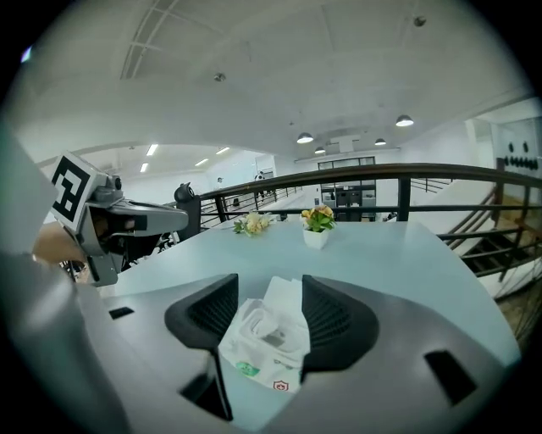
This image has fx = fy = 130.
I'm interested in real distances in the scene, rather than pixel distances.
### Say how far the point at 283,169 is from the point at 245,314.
Approximately 21 feet

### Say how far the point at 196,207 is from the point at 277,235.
Approximately 3 feet

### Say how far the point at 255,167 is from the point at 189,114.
Approximately 13 feet

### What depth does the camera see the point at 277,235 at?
Approximately 2 feet

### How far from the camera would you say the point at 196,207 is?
Approximately 4 feet

